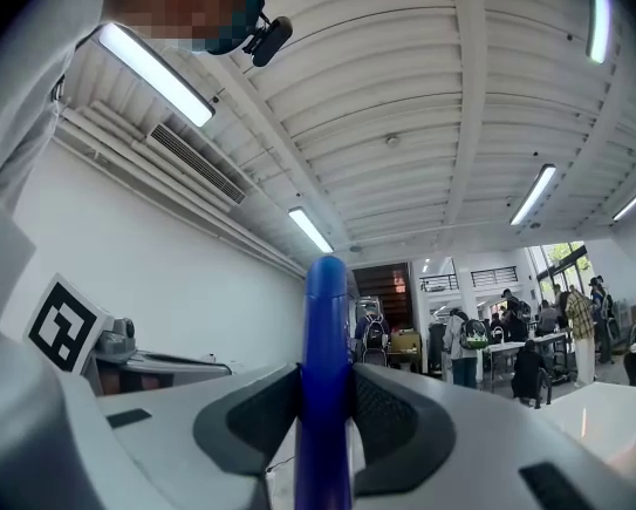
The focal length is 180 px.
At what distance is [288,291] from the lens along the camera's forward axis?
13.506 feet

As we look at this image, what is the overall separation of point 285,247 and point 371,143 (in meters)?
2.643

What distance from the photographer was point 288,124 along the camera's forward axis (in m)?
1.478

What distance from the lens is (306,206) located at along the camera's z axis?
8.342ft

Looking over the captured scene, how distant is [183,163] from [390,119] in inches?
81.58

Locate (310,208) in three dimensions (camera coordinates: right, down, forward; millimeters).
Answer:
(-103, -687, 2566)

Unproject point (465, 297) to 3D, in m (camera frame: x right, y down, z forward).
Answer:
(2.663, 0.699, 2.540)

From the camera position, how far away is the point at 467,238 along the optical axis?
2941 mm

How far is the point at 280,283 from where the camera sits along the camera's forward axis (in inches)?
152.64

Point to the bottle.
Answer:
(323,395)

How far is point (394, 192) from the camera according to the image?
2189mm

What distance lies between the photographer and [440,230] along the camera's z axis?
9.159 ft

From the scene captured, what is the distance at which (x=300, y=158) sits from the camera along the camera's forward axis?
1739mm

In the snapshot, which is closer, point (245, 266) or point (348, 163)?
point (348, 163)

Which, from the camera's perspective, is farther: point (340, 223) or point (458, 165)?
point (340, 223)

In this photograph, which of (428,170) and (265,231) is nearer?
(428,170)

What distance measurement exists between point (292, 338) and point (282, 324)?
50.5 cm

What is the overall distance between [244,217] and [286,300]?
2.093 meters
